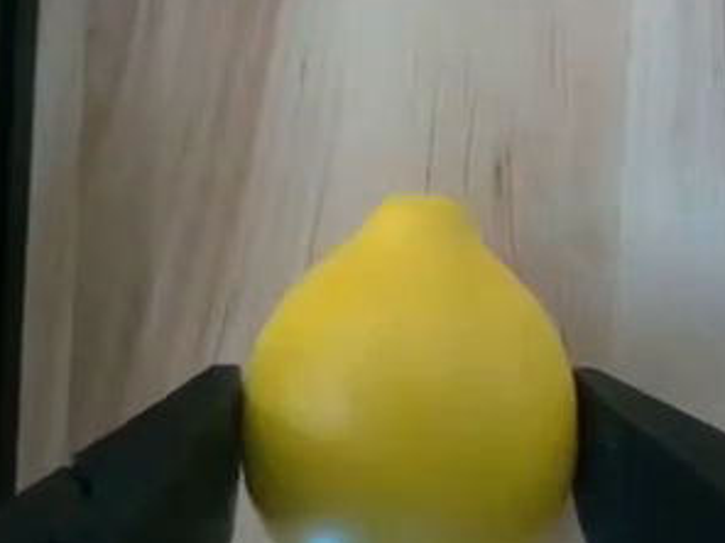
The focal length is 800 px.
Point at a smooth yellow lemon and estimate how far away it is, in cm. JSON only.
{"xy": [407, 434], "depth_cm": 8.9}
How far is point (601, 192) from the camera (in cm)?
12.3
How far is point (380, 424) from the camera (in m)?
0.090
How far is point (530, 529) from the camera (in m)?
0.094
